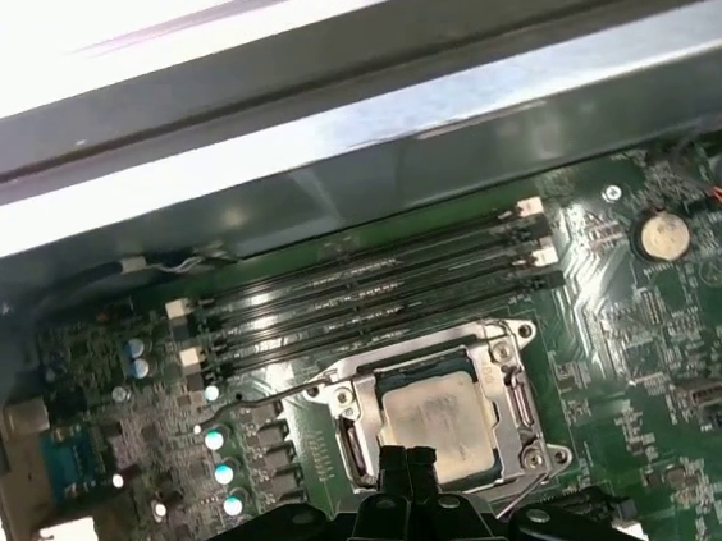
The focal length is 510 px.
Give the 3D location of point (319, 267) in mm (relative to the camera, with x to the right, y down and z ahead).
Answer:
(-18, -1, 218)

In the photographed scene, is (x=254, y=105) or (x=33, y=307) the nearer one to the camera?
(x=254, y=105)

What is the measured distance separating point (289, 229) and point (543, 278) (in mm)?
107

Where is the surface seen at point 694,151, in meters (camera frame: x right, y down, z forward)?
(0.143, -0.051, 0.212)

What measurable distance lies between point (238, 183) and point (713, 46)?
6.9cm

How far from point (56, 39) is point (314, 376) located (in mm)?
209

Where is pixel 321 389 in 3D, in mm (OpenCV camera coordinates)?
(-17, 51, 218)

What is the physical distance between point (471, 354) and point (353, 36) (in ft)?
0.53

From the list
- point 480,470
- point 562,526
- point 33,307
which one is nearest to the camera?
point 562,526

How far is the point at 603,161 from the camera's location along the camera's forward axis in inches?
8.44

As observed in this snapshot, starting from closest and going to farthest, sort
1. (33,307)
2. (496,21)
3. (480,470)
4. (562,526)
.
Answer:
(496,21) → (562,526) → (33,307) → (480,470)

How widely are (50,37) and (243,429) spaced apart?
21.3 cm

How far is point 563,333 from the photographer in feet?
0.70

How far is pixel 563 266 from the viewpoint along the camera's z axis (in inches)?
8.45

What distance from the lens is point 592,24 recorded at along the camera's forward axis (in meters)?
0.07

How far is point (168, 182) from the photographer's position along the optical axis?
72 mm

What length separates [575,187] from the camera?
0.21m

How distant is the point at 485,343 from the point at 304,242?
87mm

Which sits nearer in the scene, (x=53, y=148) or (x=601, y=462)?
(x=53, y=148)

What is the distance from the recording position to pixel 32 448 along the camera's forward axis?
207 millimetres

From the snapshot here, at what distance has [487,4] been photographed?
69 mm

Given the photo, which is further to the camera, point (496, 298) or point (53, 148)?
point (496, 298)

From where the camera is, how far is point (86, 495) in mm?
214
